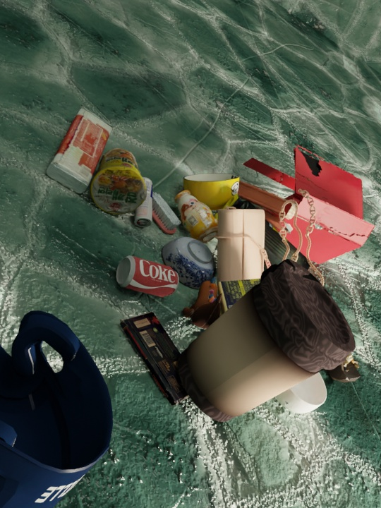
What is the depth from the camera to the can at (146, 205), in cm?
121.2
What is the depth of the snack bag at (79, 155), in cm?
121.9
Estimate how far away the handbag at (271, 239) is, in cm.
118.6
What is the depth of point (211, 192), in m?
1.319
